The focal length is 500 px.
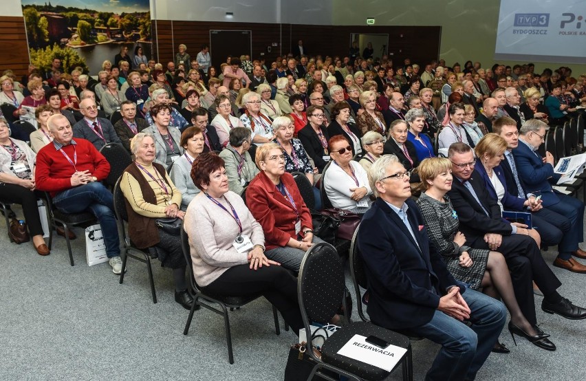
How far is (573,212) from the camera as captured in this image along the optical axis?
4.23 metres

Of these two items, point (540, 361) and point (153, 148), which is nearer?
point (540, 361)

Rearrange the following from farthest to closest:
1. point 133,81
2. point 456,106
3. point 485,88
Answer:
point 485,88
point 133,81
point 456,106

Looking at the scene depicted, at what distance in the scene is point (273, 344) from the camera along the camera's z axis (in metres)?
3.16

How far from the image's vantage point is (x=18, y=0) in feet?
35.9

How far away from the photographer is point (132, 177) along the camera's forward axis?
3.62m

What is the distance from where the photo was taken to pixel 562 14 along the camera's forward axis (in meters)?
13.2

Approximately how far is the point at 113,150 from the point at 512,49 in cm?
1326

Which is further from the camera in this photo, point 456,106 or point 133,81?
point 133,81

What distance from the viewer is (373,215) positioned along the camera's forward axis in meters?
2.50

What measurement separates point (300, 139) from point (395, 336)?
10.5 ft

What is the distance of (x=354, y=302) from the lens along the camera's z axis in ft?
12.2

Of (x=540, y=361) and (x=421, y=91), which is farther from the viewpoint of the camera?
(x=421, y=91)

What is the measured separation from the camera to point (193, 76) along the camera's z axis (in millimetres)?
10109

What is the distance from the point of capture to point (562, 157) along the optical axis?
5.30m

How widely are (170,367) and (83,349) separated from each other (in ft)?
1.93

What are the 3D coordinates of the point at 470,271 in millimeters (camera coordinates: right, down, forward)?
(1094, 502, 3078)

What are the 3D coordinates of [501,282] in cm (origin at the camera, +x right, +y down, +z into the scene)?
(128, 56, 307)

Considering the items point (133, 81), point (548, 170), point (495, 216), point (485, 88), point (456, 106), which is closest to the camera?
point (495, 216)

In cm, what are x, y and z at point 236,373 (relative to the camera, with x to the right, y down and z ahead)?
(-32, 104, 285)

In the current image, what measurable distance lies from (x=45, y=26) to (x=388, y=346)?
39.6 ft

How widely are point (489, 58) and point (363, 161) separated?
12.6 metres

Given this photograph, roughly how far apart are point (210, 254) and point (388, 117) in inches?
179
